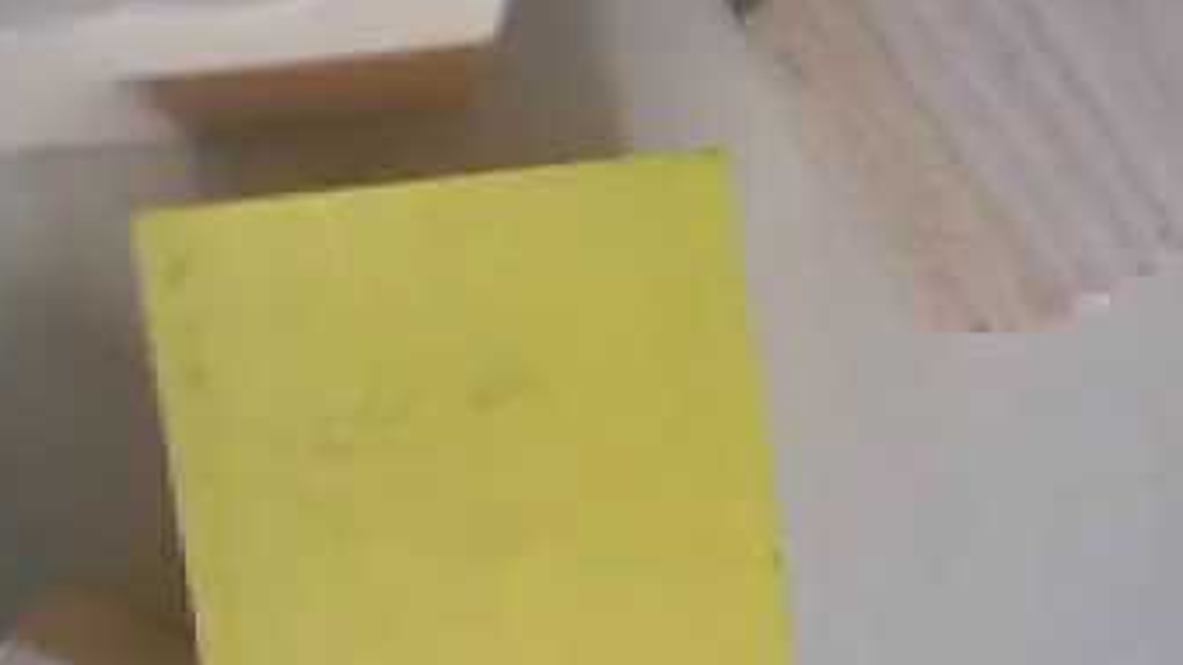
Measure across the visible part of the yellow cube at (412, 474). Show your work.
Physical span: about 5.9 cm
Edge pixels: (180, 510), (765, 422)
Apparent span = sqrt((765 - 180)^2 + (510 - 422)^2) = 592 px
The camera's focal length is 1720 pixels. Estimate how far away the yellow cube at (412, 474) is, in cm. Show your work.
Distance = focal length * physical span / apparent span = 1720 * 5.9 / 592 = 17.1 cm
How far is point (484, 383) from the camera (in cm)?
17.2
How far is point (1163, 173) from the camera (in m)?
0.193
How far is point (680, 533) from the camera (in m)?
0.176
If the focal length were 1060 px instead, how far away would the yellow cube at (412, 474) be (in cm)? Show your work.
Distance = focal length * physical span / apparent span = 1060 * 5.9 / 592 = 10.6 cm
